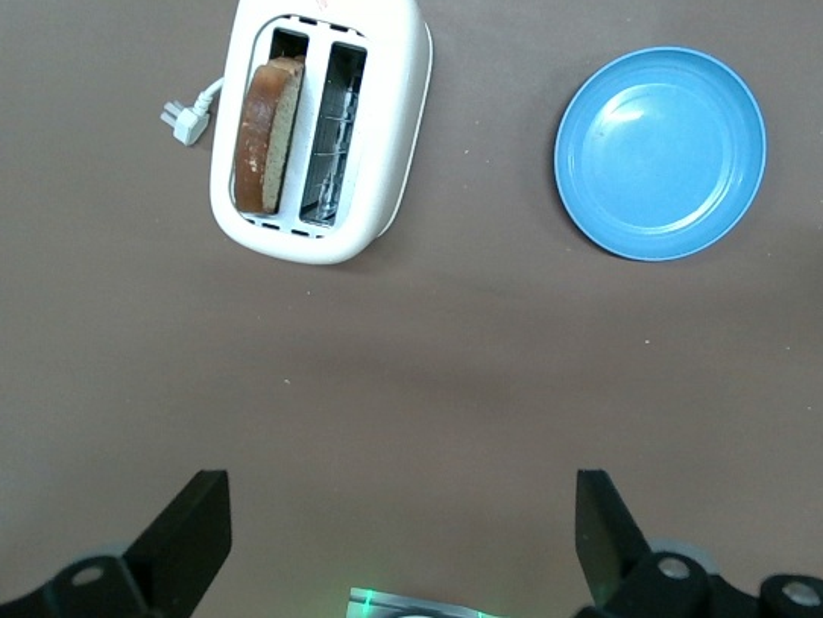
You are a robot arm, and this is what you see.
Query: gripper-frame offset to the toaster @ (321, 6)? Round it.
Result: Left by 0.07 m, then up by 0.21 m, then forward by 0.25 m
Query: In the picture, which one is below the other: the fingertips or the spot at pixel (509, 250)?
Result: The fingertips
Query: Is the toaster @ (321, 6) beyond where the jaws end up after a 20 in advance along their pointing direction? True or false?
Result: False
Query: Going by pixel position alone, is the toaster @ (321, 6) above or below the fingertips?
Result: Above
